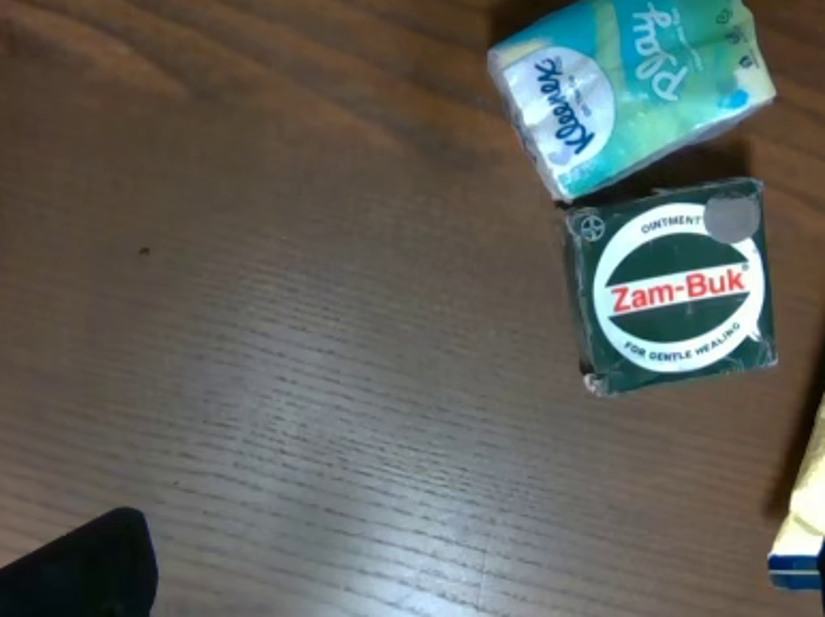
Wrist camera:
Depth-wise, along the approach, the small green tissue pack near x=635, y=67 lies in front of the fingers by 14.2 cm.
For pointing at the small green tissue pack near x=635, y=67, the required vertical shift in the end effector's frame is up.
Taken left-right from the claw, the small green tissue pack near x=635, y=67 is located 4.5 cm right.
